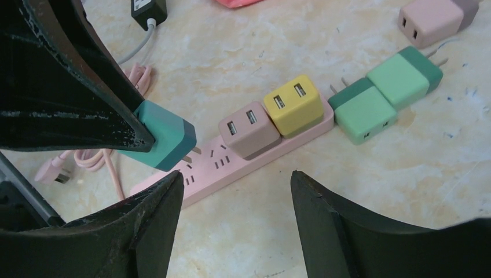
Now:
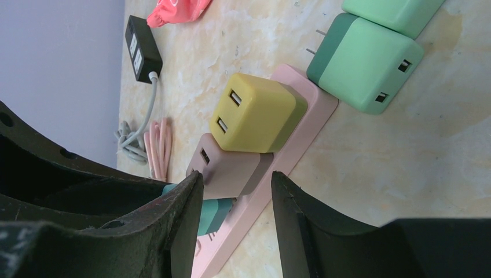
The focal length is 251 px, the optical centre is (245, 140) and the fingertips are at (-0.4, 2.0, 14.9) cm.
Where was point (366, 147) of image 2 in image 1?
[339, 160]
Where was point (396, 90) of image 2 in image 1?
[372, 135]
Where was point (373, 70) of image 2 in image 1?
[372, 118]
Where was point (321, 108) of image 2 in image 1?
[326, 125]
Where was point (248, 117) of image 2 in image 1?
[302, 107]
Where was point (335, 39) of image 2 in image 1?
[356, 90]
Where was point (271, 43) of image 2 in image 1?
[296, 65]
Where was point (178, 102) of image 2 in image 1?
[172, 60]
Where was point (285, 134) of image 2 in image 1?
[300, 131]
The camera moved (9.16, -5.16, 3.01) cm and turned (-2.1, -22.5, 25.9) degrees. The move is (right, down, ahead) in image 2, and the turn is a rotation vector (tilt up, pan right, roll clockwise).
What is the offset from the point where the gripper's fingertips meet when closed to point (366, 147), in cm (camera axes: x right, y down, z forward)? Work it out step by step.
Same point in image 1: (339, 160)
Lens distortion: small
Corrected for the turn = (339, 160) rotated by (2.1, 22.5, -25.9) degrees = (472, 74)
Shift in x = 472 − 366 = 106 px
Pixels from centre = 472 − 245 = 227 px
Depth = (focal length × move right − pixels from centre × move ahead) / shift = (251 × 9.16 − 227 × 3.01) / 106 = (2299.16 − 683.27) / 106 = 1615.89 / 106 = 15.2 cm
Right of the camera = (x − centre x) × depth / focal length = (366 − 245) × 15.2 / 251 = 7.3 cm
Down from the camera = (y − centre y) × depth / focal length = (147 − 140) × 15.2 / 251 = 0.4 cm
Offset = (right, down, depth) − fingertips = (7.3, 0.4, 15.2) − (-0.4, 2.0, 14.9) = (7.7, -1.6, 0.3) cm
Between the fingers? no
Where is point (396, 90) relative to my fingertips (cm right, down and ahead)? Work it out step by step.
Same point in image 1: (372, 135)
Lens distortion: small
Corrected for the turn = (372, 135) rotated by (2.1, 22.5, -25.9) degrees = (508, 20)
Shift in x = 508 − 396 = 112 px
Pixels from centre = 508 − 245 = 263 px
Depth = (focal length × move right − pixels from centre × move ahead) / shift = (251 × 9.16 − 263 × 3.01) / 112 = (2299.16 − 791.63) / 112 = 1507.53 / 112 = 13.5 cm
Right of the camera = (x − centre x) × depth / focal length = (396 − 245) × 13.5 / 251 = 8.1 cm
Down from the camera = (y − centre y) × depth / focal length = (90 − 140) × 13.5 / 251 = -2.7 cm
Offset = (right, down, depth) − fingertips = (8.1, -2.7, 13.5) − (-0.4, 2.0, 14.9) = (8.5, -4.7, -1.4) cm
Between the fingers? no
